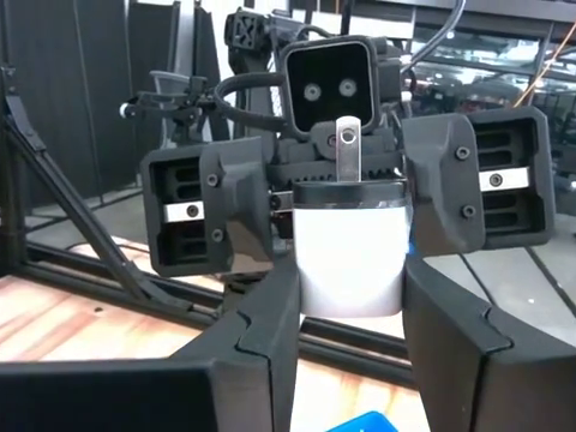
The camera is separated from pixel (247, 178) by 150 millimeters.
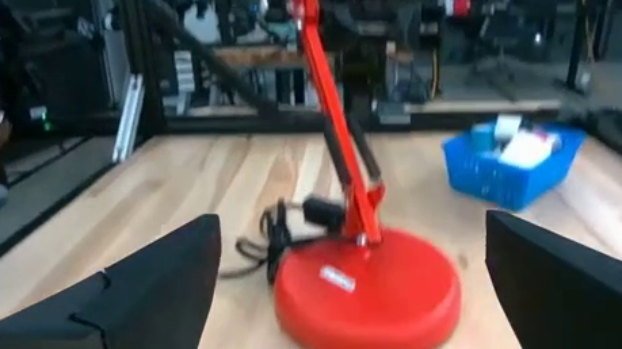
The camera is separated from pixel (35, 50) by 799 millimeters.
